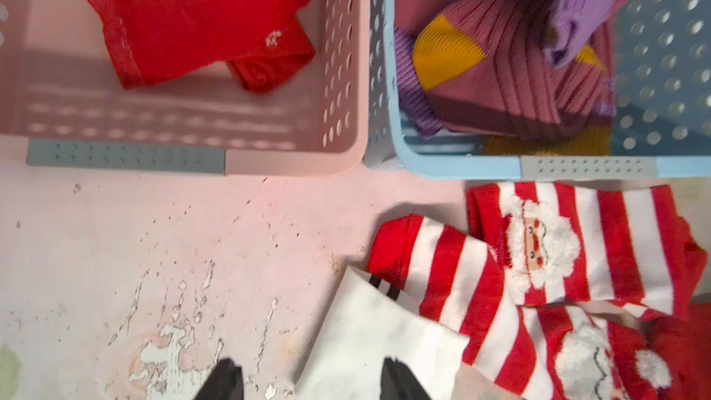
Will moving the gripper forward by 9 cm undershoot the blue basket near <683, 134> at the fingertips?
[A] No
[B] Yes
[B] Yes

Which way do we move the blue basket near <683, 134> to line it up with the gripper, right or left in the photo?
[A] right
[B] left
[B] left

